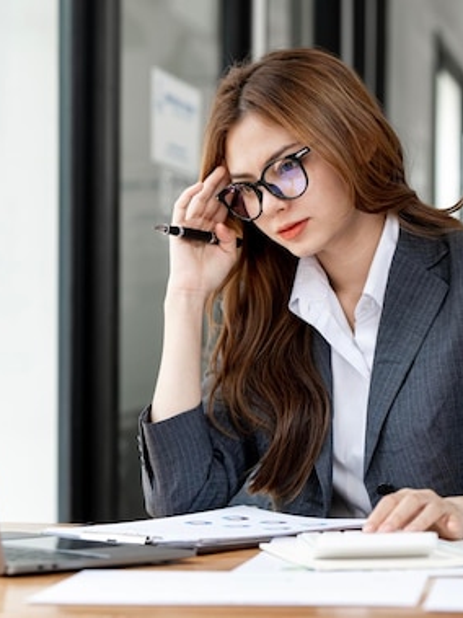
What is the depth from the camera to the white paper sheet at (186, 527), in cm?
222.9
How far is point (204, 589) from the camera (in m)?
1.832
